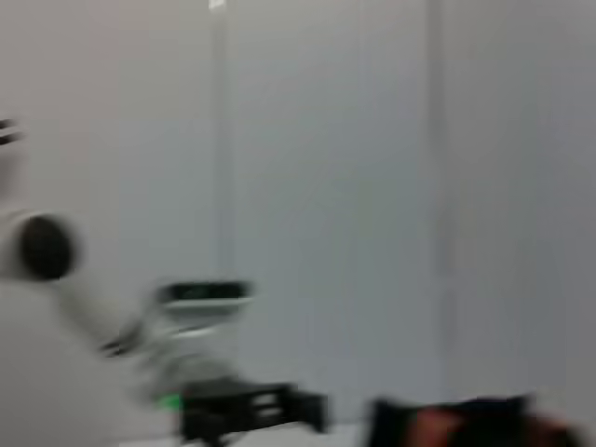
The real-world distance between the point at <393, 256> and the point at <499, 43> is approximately 17.5 inches.
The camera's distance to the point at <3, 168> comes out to 31.8 inches.
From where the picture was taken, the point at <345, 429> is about 36.1 inches away.
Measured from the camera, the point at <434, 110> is 39.6 inches away.
